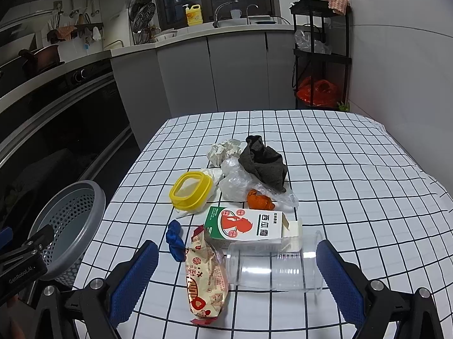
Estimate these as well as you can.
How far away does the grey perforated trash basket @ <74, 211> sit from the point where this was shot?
Looks like 40.1 cm.
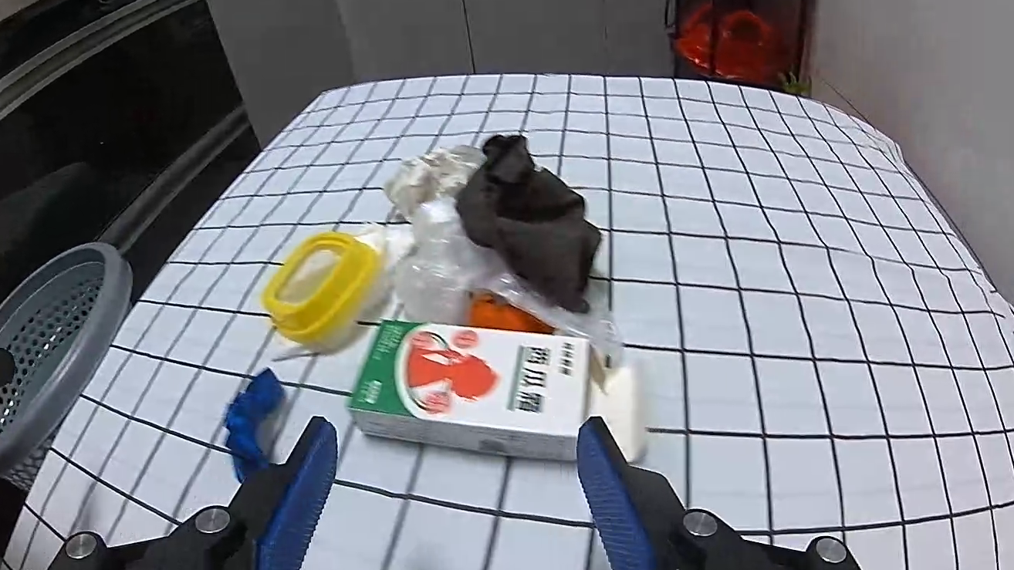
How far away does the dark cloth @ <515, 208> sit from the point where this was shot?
Looks like 23.1 cm.
